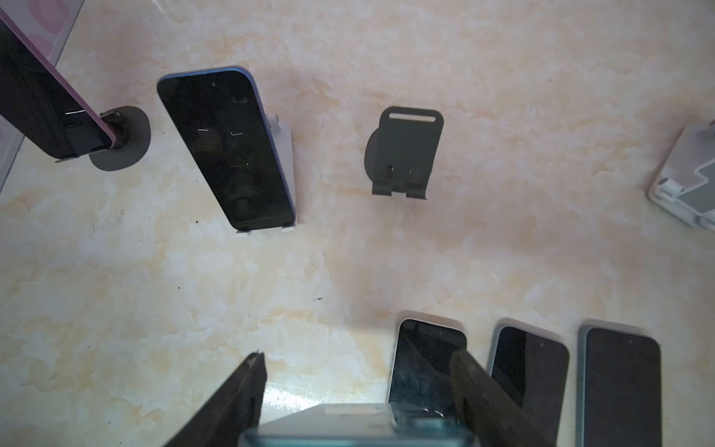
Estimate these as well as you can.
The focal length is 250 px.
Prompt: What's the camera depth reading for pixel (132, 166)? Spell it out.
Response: thirty-two centimetres

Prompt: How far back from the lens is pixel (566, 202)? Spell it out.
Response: twenty-nine centimetres

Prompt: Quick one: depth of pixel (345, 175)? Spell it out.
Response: thirty centimetres

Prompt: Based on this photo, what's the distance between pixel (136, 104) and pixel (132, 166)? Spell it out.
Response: eight centimetres

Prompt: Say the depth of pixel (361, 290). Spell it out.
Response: twenty-eight centimetres

